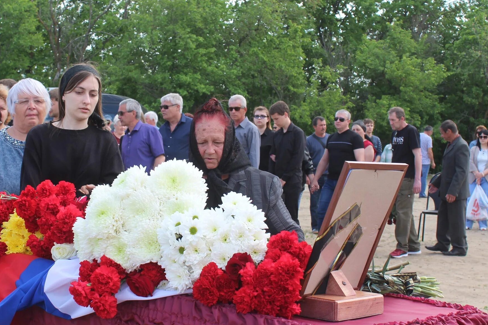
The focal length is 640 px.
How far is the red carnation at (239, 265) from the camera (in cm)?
211.9
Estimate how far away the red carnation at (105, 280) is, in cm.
225.0
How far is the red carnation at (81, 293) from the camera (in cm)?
225.4
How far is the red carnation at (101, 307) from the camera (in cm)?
224.4
